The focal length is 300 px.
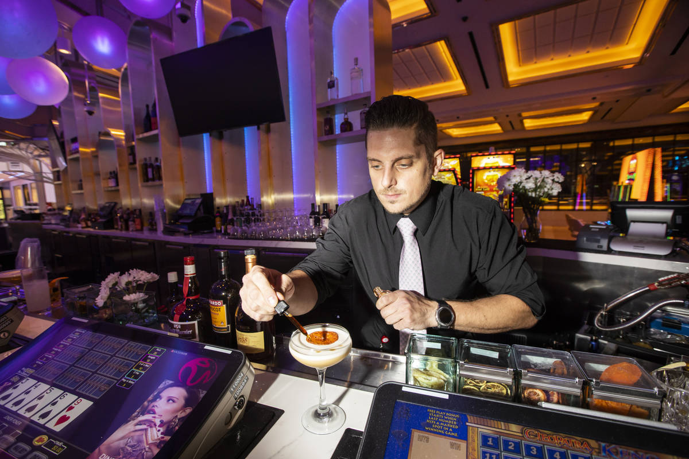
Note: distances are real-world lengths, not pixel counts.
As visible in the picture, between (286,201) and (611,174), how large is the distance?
1080cm

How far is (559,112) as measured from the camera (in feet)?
26.1

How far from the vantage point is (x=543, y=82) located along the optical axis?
5895mm

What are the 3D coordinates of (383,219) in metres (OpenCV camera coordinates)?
(0.21, -0.05, 1.62)

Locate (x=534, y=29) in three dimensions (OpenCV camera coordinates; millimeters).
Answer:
(2723, -2872, 4328)

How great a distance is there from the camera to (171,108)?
4.25 metres

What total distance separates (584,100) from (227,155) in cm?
750

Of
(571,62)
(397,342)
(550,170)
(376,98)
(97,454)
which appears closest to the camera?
(97,454)

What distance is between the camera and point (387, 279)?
158 centimetres

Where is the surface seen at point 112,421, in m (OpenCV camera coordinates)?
(-0.50, 0.42, 0.65)

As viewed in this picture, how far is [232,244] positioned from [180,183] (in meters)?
1.64

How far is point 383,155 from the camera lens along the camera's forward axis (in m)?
1.36

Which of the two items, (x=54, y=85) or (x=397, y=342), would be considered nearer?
(x=397, y=342)

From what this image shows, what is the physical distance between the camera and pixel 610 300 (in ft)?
7.91

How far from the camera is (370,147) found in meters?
1.41

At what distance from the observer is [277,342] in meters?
1.22

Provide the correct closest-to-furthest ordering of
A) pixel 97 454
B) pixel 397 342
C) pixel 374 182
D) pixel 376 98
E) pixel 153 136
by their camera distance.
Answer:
pixel 97 454 → pixel 374 182 → pixel 397 342 → pixel 376 98 → pixel 153 136

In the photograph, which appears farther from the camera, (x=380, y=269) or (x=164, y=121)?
(x=164, y=121)

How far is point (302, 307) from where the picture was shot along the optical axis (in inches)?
52.7

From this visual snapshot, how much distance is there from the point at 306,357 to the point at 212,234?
11.9 ft

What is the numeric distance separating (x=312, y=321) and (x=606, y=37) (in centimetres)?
601

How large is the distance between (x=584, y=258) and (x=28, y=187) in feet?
63.1

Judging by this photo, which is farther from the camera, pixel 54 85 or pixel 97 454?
pixel 54 85
